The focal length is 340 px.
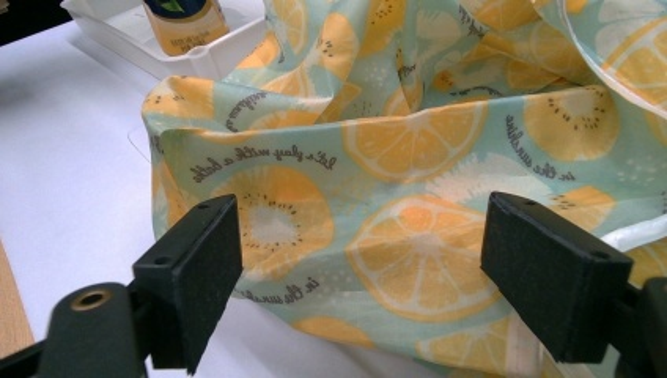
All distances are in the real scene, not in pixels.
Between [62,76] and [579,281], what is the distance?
1.543ft

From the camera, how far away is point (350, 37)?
0.460 ft

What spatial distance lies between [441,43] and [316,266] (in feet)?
0.46

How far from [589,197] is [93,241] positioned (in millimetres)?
246

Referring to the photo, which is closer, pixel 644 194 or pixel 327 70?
pixel 644 194

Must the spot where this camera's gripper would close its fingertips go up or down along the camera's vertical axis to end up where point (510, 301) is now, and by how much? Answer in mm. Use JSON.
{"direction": "down", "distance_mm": 20}

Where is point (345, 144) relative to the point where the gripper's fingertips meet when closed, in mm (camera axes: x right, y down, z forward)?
(-4, -24, 5)

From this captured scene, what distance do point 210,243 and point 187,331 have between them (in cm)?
1.8

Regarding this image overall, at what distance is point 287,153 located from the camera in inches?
4.52

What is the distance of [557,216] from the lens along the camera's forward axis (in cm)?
7.5

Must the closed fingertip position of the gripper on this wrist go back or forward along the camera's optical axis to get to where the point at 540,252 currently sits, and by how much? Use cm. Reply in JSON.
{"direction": "back", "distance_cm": 4.3}

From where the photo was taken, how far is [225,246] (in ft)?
0.27

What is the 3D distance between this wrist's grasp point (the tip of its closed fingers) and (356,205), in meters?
0.01

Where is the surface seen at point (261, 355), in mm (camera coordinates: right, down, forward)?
(-30, 71, 146)

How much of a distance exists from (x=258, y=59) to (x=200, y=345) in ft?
0.56

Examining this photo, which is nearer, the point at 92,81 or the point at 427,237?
the point at 427,237

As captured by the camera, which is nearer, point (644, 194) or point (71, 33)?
point (644, 194)

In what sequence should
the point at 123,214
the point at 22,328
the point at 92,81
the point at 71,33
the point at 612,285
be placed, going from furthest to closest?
the point at 71,33
the point at 92,81
the point at 123,214
the point at 22,328
the point at 612,285

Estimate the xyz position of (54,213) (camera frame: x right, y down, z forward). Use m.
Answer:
(-0.183, 0.015, 0.223)

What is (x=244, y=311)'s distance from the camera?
0.16m

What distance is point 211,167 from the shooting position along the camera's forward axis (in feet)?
0.38

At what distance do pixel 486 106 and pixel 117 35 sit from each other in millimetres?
348

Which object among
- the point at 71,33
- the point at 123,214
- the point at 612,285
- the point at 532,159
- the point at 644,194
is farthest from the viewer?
the point at 71,33

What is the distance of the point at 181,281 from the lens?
0.06 meters

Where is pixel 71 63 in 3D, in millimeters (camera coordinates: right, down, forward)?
(-294, -142, 381)

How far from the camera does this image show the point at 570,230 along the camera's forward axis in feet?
0.23

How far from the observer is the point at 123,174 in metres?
0.24
